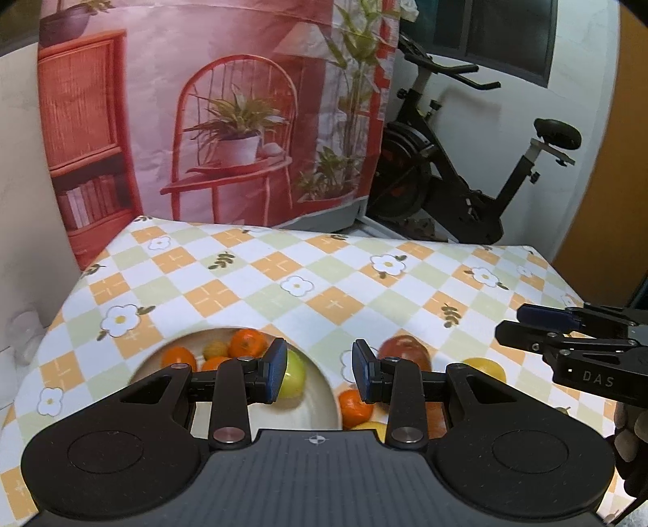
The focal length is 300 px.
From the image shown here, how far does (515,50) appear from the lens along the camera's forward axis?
0.956 metres

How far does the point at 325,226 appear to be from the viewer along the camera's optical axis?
4.313 feet

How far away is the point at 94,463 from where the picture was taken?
1.54 inches

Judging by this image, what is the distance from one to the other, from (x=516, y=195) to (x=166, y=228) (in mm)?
1479

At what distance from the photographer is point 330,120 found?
99.9 centimetres

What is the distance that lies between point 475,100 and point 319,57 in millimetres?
868

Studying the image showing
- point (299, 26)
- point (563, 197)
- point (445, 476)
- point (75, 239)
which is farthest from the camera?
point (563, 197)

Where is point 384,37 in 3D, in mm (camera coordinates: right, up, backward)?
(269, 951, -917)

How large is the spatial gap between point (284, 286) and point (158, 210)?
53.2cm

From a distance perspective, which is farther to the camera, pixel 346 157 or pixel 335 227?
pixel 335 227

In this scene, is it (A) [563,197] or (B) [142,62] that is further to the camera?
(A) [563,197]

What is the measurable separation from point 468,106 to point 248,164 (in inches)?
44.87

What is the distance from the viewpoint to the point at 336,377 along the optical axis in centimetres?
29.9

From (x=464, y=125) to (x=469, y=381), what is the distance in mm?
1576

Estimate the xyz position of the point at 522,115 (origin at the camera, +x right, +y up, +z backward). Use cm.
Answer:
(95.3, 73.8, -102.4)

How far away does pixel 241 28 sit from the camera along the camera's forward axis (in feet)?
1.911

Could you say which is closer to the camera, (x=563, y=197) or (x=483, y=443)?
(x=483, y=443)

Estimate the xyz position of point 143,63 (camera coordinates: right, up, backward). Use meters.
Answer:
(-0.395, 0.478, -0.474)

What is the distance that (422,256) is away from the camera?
1.663ft

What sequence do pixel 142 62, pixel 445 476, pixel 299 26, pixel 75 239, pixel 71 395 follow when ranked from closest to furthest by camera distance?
pixel 445 476 < pixel 71 395 < pixel 142 62 < pixel 75 239 < pixel 299 26

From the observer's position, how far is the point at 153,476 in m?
0.041

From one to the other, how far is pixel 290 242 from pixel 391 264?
0.548ft

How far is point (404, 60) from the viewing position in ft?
3.586
